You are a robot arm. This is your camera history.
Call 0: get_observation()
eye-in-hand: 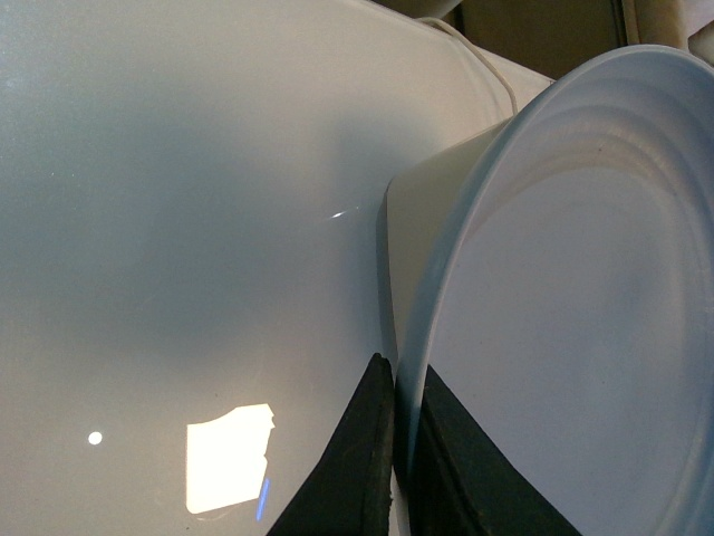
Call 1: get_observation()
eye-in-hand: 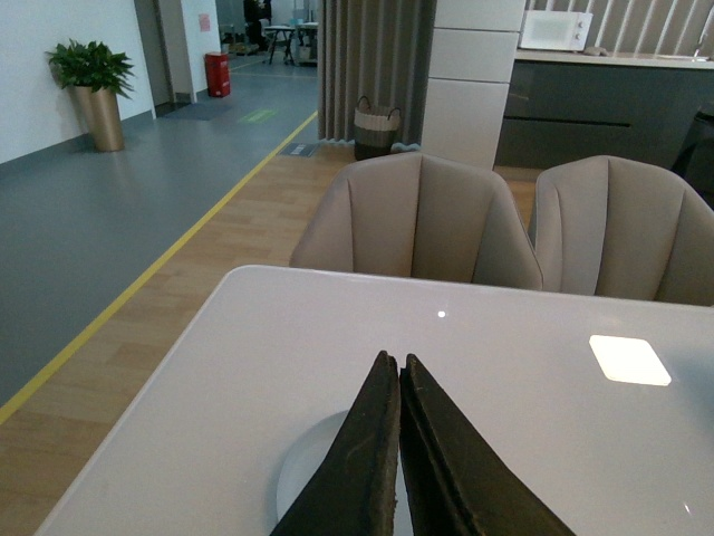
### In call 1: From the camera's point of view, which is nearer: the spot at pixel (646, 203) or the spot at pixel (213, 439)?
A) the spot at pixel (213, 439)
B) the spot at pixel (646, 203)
A)

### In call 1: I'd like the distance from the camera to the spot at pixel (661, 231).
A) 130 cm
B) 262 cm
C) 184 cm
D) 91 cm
D)

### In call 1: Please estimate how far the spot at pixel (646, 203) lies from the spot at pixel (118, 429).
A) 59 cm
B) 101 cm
B)

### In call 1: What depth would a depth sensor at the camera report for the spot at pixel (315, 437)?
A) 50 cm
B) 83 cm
A)

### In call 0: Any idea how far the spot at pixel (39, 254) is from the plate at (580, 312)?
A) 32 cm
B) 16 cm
A)

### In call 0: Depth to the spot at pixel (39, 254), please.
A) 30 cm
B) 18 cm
A)

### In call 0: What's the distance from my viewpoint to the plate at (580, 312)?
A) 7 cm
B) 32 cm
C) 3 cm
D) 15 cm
D)

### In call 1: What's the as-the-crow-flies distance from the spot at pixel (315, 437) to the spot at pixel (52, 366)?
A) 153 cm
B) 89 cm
A)

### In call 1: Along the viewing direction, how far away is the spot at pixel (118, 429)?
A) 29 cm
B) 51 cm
B)

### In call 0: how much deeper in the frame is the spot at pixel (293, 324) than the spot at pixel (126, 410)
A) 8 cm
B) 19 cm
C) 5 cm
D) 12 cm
A)

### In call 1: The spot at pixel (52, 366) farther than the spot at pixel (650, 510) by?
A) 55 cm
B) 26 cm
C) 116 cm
C)

